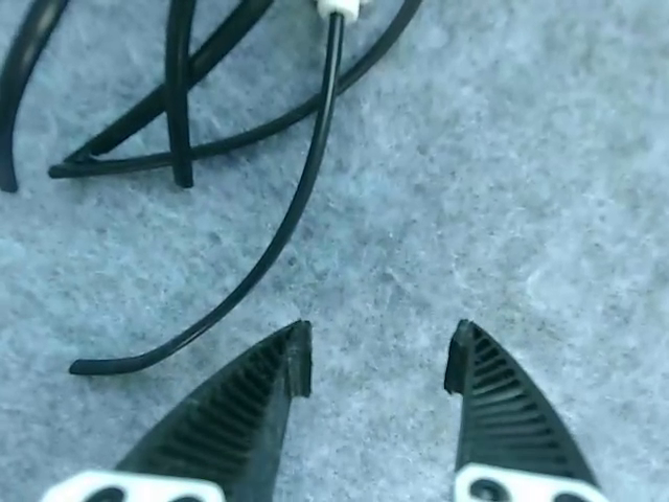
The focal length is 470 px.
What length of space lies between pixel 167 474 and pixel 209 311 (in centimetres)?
6.1

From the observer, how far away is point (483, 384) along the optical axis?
99 millimetres

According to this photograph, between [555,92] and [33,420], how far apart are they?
17.5 centimetres

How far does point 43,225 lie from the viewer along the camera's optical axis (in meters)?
0.131

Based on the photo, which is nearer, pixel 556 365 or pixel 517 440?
pixel 517 440

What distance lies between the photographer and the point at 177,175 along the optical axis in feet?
0.422

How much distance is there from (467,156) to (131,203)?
0.311 ft

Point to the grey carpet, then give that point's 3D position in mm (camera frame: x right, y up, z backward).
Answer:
(523, 157), at (50, 26, -133)

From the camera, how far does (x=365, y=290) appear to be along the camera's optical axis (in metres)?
0.136

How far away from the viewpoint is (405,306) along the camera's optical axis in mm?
137

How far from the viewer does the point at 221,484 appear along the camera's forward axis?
7.7 cm

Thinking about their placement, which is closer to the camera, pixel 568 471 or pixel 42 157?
pixel 568 471

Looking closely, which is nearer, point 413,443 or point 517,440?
point 517,440

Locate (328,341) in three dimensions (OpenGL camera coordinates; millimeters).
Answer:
(-5, -26, -137)

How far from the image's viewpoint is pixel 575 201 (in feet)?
0.441

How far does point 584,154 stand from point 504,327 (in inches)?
2.13

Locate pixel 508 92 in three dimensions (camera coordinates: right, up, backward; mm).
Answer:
(45, 44, -131)

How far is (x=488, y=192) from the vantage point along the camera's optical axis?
0.134m
